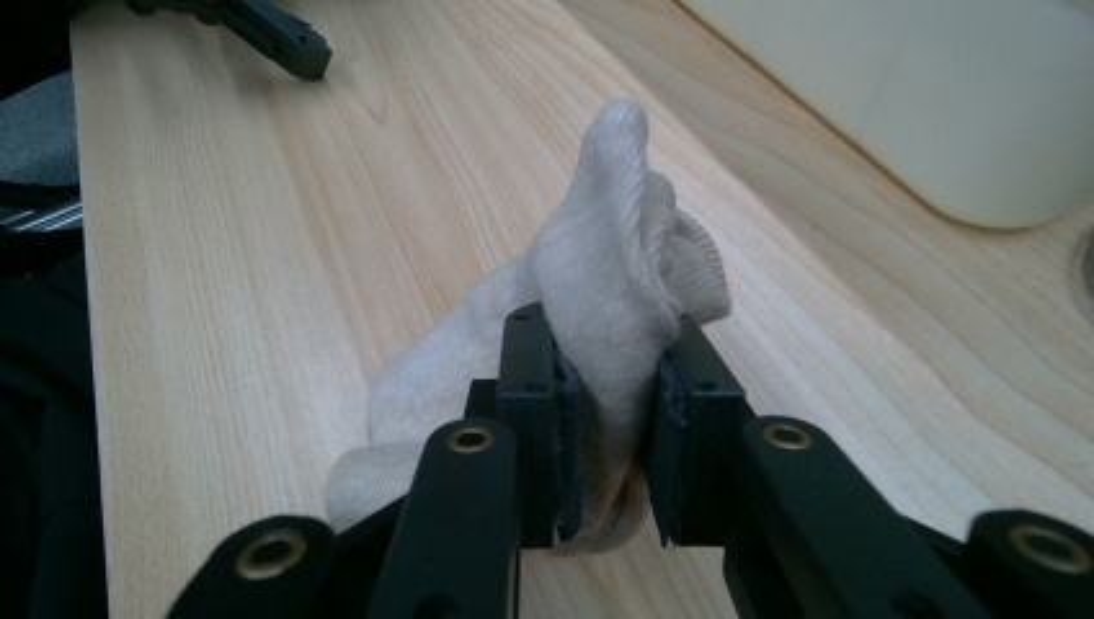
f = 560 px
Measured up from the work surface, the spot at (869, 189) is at 0 inches.
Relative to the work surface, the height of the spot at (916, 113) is 1 inch.
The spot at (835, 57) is 1 inch above the work surface.
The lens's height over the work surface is 6 inches.
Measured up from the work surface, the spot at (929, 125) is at 1 inch.
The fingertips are 2 inches off the work surface.
